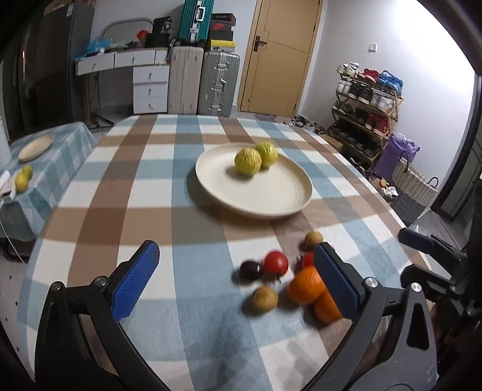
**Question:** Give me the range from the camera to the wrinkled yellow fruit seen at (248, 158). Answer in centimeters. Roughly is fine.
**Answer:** 35 cm

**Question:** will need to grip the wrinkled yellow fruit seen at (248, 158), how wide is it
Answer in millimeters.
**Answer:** 53 mm

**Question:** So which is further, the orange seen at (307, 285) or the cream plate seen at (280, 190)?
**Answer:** the cream plate

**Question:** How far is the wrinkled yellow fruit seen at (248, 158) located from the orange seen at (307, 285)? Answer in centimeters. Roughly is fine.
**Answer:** 25 cm

